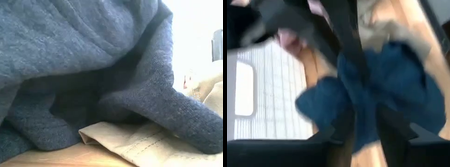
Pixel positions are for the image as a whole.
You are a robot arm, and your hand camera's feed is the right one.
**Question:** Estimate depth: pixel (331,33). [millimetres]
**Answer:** 132 millimetres

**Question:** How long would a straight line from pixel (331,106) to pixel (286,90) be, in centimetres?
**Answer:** 22.2 centimetres

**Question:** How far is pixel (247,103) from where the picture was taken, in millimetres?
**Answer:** 235 millimetres

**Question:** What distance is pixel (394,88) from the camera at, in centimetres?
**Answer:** 13.0 centimetres

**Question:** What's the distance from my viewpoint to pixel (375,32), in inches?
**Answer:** 12.3 inches

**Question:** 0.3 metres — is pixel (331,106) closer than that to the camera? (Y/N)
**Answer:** Y

